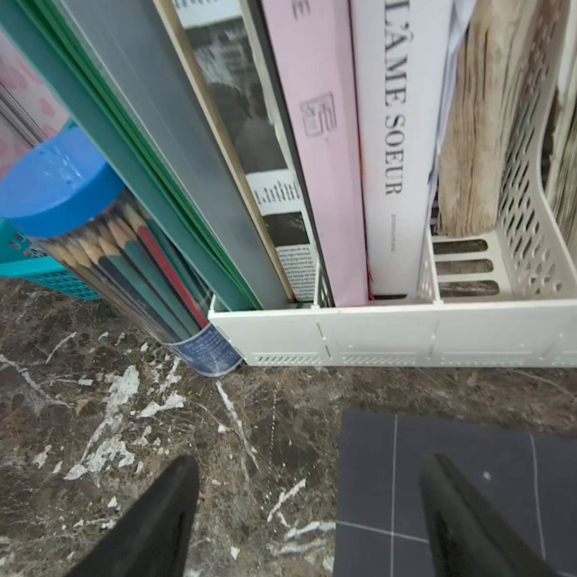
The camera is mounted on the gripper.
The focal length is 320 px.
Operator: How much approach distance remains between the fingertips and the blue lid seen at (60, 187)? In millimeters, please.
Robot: 96
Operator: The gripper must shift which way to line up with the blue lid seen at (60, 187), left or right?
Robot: left
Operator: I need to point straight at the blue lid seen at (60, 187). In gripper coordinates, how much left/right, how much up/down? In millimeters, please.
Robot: left 119 and up 60
